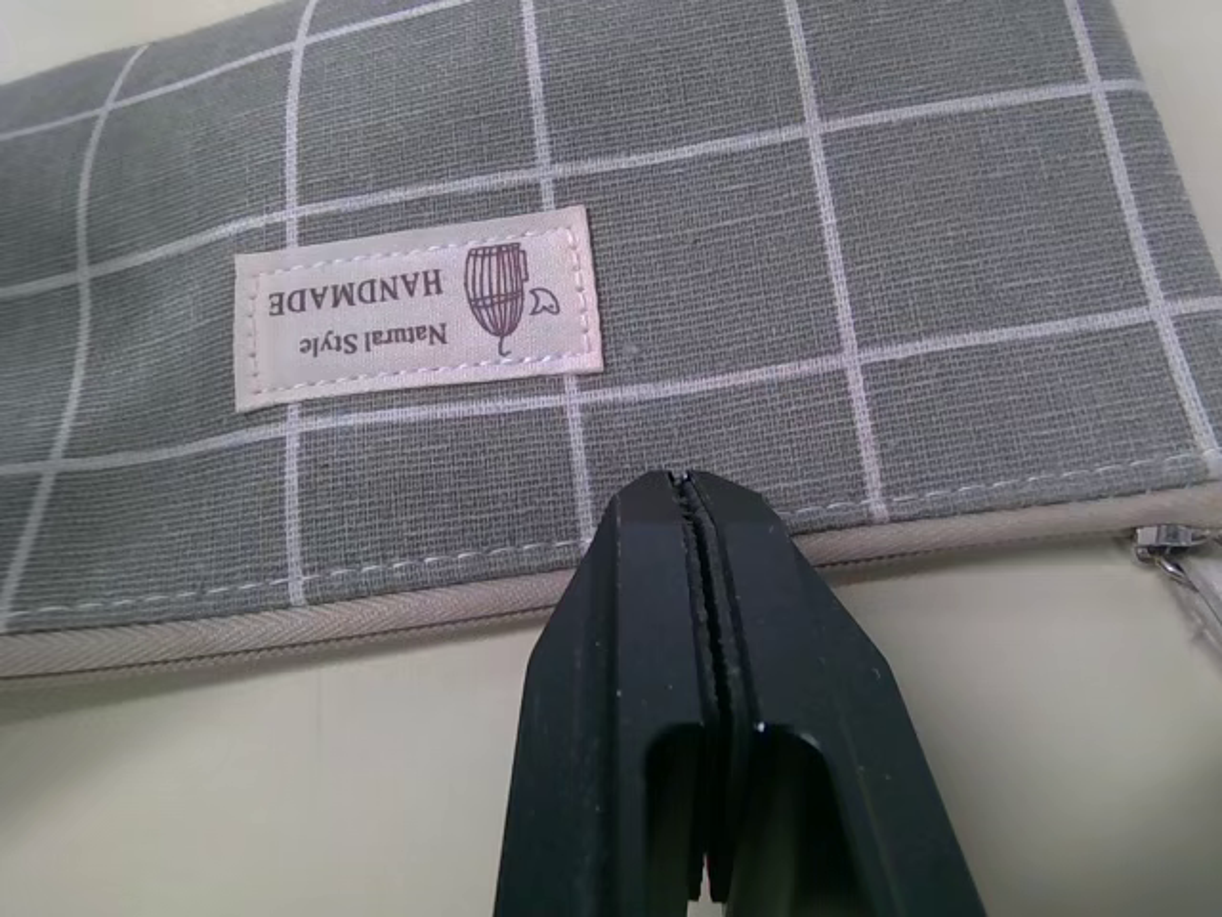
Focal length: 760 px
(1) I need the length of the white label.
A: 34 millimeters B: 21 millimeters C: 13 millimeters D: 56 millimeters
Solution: D
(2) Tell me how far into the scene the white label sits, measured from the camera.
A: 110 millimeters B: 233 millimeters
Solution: A
